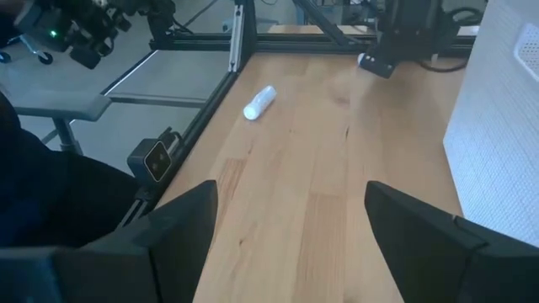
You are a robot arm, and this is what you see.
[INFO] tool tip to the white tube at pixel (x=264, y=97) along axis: 0.39 m
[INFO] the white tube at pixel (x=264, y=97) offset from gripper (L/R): left: 0.02 m
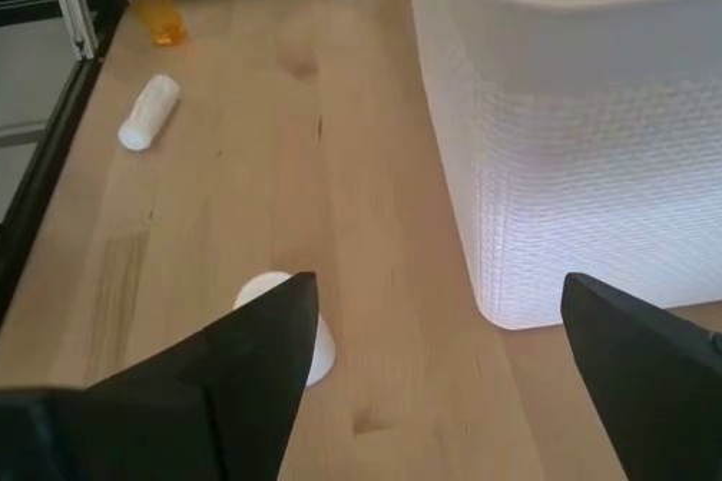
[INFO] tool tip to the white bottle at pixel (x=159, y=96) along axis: 0.34 m
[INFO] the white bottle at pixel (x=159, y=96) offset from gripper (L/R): left: 0.23 m
